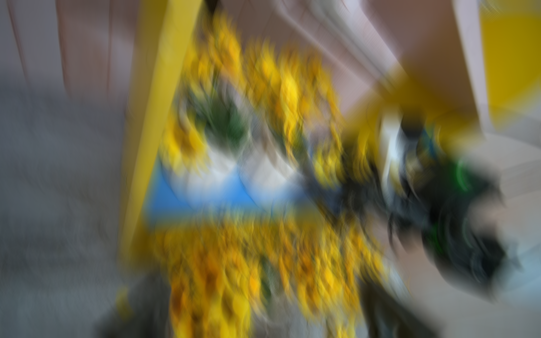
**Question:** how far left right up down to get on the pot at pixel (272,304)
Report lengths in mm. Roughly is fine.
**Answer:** right: 10 mm, then down: 202 mm

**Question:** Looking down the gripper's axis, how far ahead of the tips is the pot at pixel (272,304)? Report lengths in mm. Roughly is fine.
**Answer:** about 105 mm

